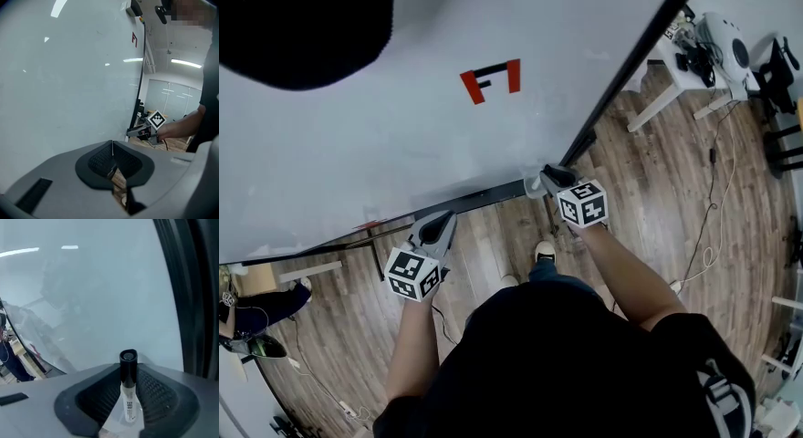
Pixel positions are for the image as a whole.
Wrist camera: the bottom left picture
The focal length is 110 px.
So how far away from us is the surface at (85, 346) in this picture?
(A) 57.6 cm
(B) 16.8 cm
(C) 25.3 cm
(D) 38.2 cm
(B) 16.8 cm
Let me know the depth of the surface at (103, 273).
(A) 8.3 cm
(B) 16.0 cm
(A) 8.3 cm
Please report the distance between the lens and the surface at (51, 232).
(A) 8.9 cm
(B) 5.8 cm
(A) 8.9 cm
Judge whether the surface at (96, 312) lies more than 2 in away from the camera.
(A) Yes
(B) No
(A) Yes
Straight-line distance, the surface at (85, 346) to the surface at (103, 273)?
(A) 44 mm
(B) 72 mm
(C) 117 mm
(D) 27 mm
(C) 117 mm
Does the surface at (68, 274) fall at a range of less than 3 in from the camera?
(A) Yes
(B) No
(B) No
